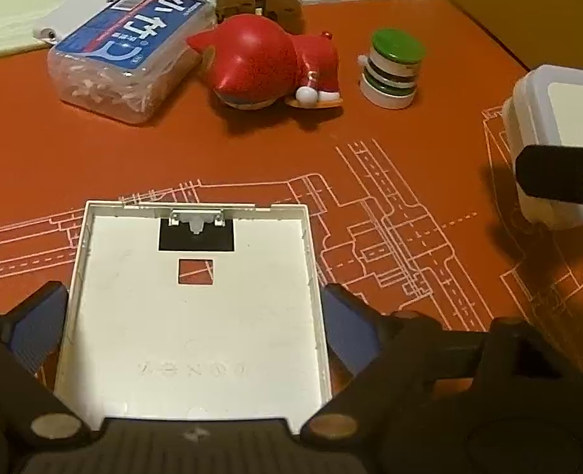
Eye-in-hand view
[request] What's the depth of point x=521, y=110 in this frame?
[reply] about 0.169 meters
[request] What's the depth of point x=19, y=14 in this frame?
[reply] about 0.253 meters
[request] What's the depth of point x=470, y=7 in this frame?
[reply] about 0.326 meters
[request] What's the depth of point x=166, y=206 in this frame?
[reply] about 0.175 meters
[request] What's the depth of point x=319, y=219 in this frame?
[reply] about 0.199 meters
